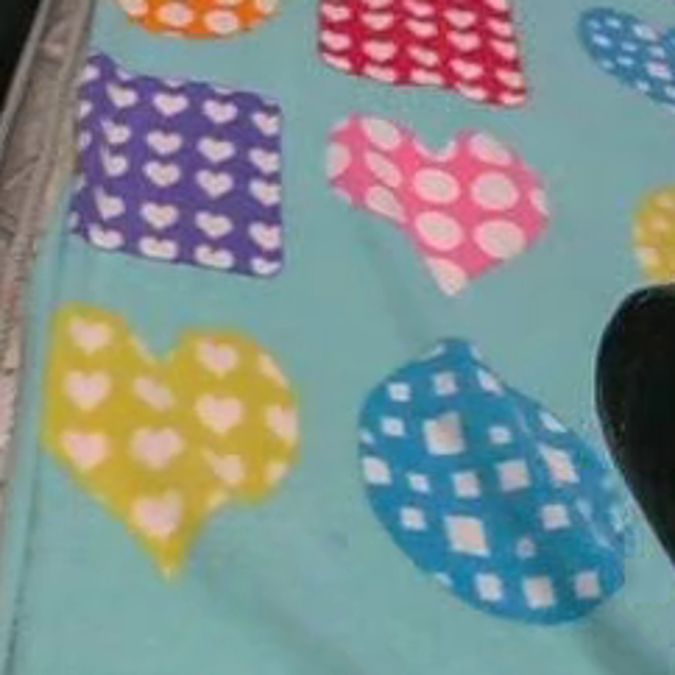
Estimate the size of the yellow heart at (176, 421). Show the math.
Physical span ≈ 12.5 cm
Edges: (67, 307), (252, 501)
Span in the image = √((252 - 67)² + (501 - 307)²) = 268 px
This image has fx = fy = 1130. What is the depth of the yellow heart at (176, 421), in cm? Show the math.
Distance from the camera = focal length × physical span / span in the image = 1130 × 12.5 / 268 = 52.7 cm
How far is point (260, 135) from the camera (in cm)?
64.4
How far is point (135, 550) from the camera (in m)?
0.448
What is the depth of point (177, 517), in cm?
46.1
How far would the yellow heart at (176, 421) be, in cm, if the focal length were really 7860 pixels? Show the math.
Distance from the camera = focal length × physical span / span in the image = 7860 × 12.5 / 268 = 366.6 cm
